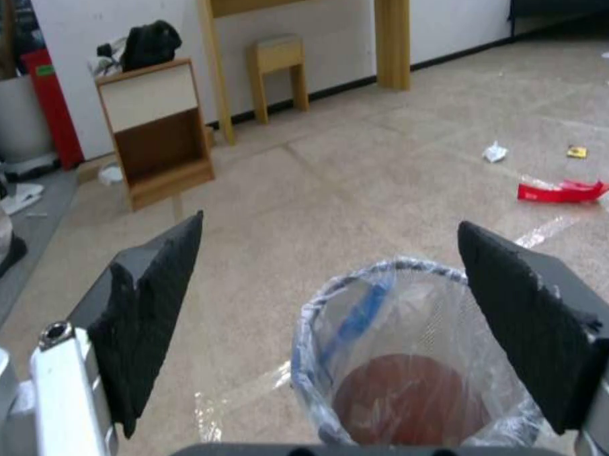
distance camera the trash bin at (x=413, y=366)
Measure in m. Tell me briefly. 0.44 m.
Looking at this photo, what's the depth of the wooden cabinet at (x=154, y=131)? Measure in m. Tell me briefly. About 1.61 m from the camera.
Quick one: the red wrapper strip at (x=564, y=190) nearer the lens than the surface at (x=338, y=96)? Yes
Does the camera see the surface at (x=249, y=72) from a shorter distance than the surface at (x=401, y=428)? No
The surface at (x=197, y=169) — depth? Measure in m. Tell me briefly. Estimated at 1.60 m.
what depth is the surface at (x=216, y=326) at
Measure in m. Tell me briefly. Around 0.82 m.
